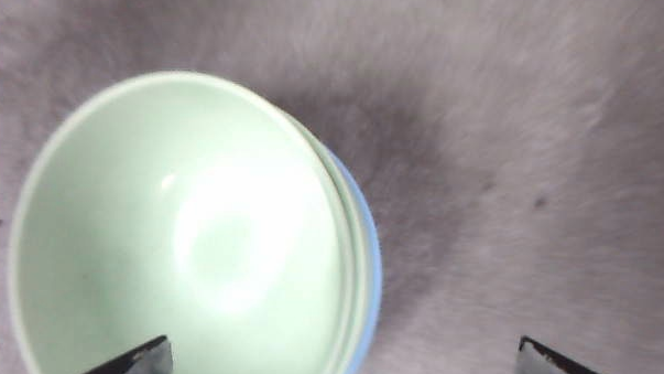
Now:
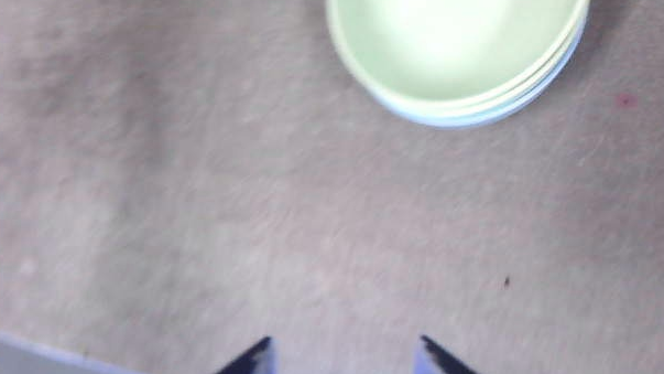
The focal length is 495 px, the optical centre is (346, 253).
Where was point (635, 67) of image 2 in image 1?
out of view
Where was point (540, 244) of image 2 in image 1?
out of view
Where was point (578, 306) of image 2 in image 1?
out of view
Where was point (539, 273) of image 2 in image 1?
out of view
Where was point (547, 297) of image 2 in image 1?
out of view
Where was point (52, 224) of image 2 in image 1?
out of view
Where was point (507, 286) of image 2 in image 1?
out of view
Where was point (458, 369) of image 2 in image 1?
on the gripper
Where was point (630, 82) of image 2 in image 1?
out of view
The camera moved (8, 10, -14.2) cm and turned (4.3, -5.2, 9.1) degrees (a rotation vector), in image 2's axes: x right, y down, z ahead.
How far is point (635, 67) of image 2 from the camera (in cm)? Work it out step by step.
In image 1: out of view, so can't triangulate
Estimated depth ≈ 30.8 cm
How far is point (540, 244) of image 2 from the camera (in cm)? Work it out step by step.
In image 1: out of view, so can't triangulate
Estimated depth ≈ 31.7 cm
